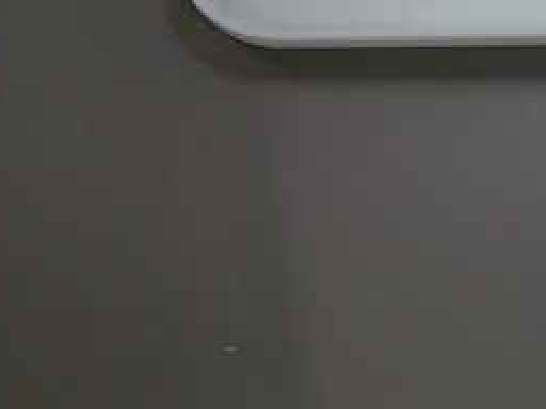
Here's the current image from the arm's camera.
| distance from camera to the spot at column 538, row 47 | 32 cm |
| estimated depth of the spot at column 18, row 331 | 31 cm |
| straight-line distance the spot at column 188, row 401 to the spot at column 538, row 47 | 16 cm |
